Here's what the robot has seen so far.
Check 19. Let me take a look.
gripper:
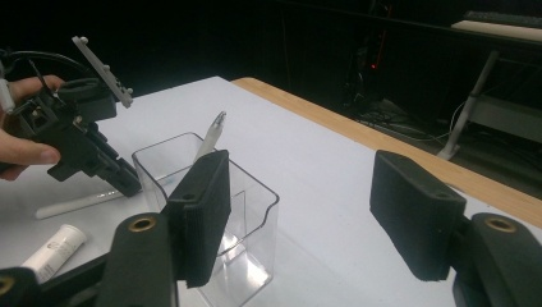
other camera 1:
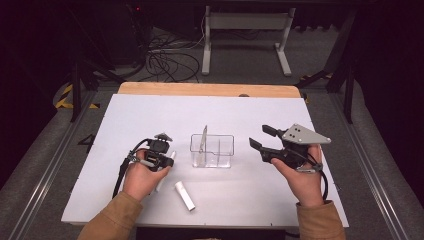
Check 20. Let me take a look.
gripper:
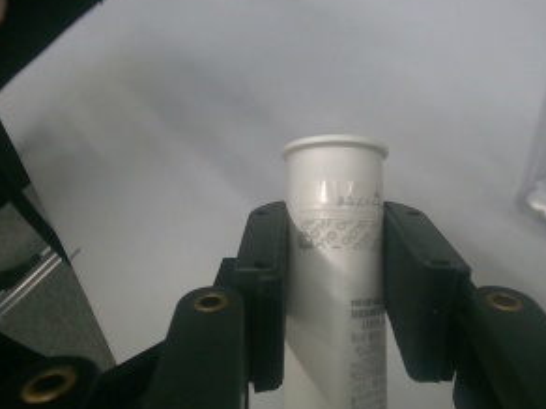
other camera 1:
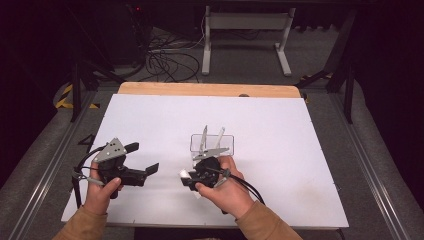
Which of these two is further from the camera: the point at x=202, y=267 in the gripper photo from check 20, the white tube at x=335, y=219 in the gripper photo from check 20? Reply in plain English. The point at x=202, y=267 in the gripper photo from check 20, I'd say.
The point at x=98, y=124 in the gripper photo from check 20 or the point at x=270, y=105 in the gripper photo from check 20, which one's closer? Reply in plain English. Should be the point at x=270, y=105 in the gripper photo from check 20.
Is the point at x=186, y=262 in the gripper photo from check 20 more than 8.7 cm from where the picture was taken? Yes.
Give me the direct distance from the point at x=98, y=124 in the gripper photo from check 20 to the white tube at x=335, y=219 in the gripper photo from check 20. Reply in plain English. Close to 23.9 cm.
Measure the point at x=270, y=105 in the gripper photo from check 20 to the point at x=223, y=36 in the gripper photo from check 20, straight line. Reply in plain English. It comes to 7.8 cm.
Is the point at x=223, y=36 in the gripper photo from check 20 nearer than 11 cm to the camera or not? No.
